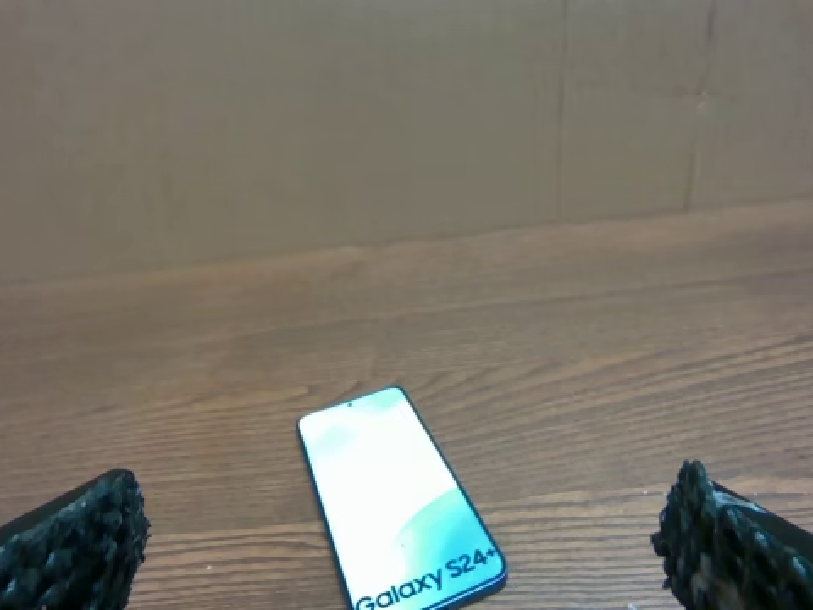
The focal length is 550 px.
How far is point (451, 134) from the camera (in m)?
0.576
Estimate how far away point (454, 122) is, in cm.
57.0
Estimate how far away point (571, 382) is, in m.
0.380
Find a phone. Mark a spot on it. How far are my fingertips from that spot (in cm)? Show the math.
Where the fingertips would meet: pixel (407, 501), depth ≈ 9.5 cm
Phone: pixel (420, 560), depth ≈ 26.3 cm
Forward = object depth − fingertip depth = 26.3 − 9.5 = 16.8 cm
Right of the fingertips ≈ 0.5 cm
Down from the fingertips ≈ 8.8 cm
Total distance = √(forward² + right² + down²) = √(16.8² + 0.5² + 8.8²) = 19.0 cm
